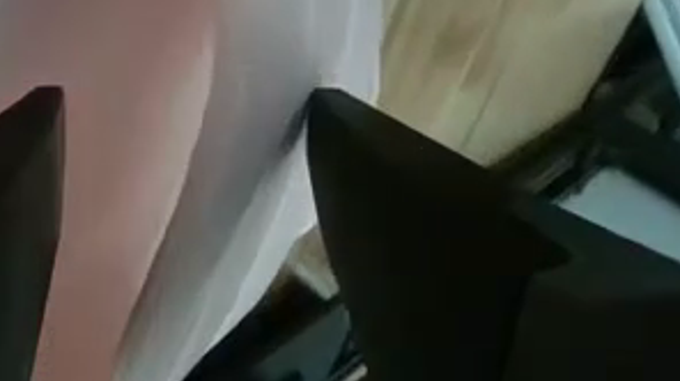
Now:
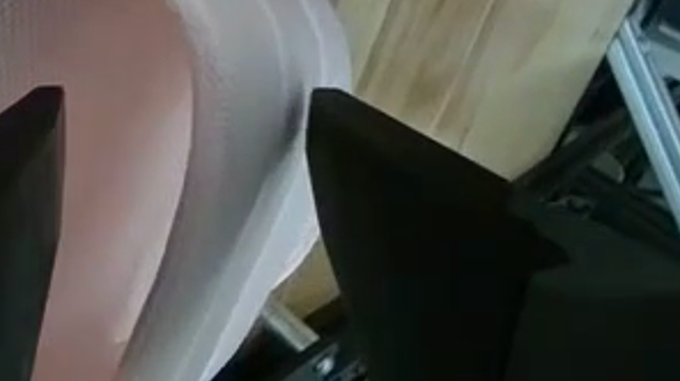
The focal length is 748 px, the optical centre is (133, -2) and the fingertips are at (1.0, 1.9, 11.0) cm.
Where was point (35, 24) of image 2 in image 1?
out of view
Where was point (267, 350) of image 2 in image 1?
[293, 299]
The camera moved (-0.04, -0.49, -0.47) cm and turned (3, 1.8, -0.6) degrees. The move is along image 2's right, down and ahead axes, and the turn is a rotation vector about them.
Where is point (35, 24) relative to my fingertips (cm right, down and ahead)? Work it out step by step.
In image 1: out of view, so can't triangulate
Estimated depth ≈ 13.0 cm
Right of the camera = (x - centre x) × depth / focal length = (35 - 133) × 13.0 / 748 = -1.7 cm
Down from the camera = (y - centre y) × depth / focal length = (24 - (-2)) × 13.0 / 748 = 0.5 cm
Offset = (right, down, depth) - fingertips = (-1.7, 0.5, 13.0) - (1.0, 1.9, 11.0) = (-2.7, -1.4, 2.0) cm
If I closed now, would that point be between the fingertips? no
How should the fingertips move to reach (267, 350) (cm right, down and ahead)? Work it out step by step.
In image 1: (293, 299)
Lens distortion: small
Corrected for the turn = (293, 299) rotated by (-3, -1.8, 0.6) degrees = (269, 345)
Disparity in y = 345 - 350 = -5 px, too small to triangulate
Estimated depth ≈ 30.0 cm
Right of the camera ≈ 5.4 cm
Down from the camera ≈ 14.3 cm
Offset = (right, down, depth) - fingertips = (5.4, 14.3, 30.0) - (1.0, 1.9, 11.0) = (4.4, 12.4, 19.0) cm
If I closed now, would that point be between the fingertips? no
